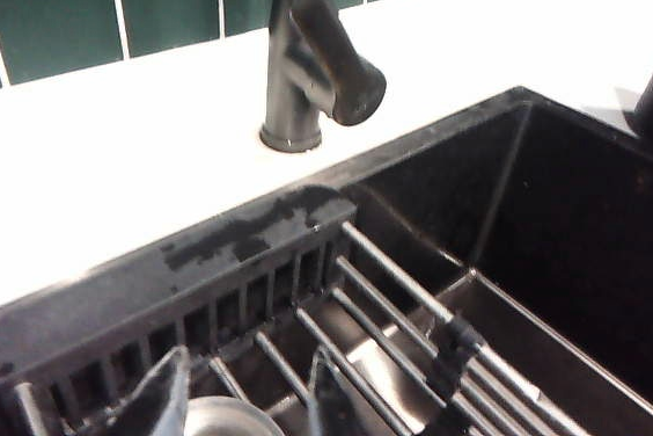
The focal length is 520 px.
[INFO] gap fingertips the faucet at [357, 85] (centimeters): 22.3
